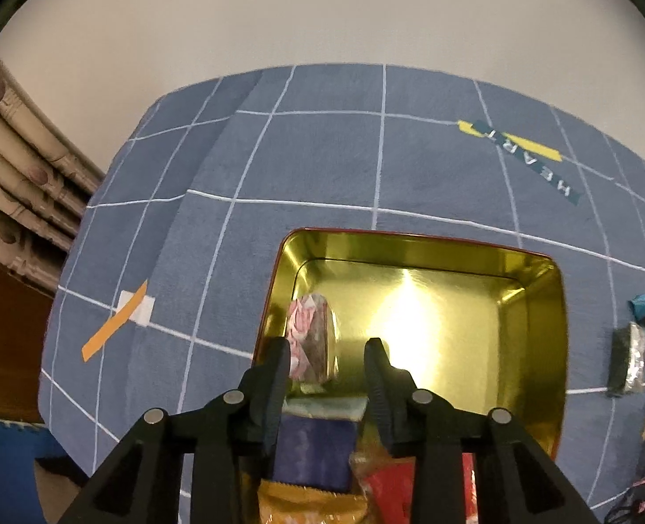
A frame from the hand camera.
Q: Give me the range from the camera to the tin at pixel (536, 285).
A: About 144 millimetres
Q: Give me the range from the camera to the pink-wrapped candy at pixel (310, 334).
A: About 146 millimetres
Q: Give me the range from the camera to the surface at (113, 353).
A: About 195 millimetres
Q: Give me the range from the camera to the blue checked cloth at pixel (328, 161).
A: About 235 millimetres
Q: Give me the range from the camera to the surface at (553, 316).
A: About 121 millimetres
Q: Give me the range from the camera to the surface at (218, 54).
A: About 307 millimetres
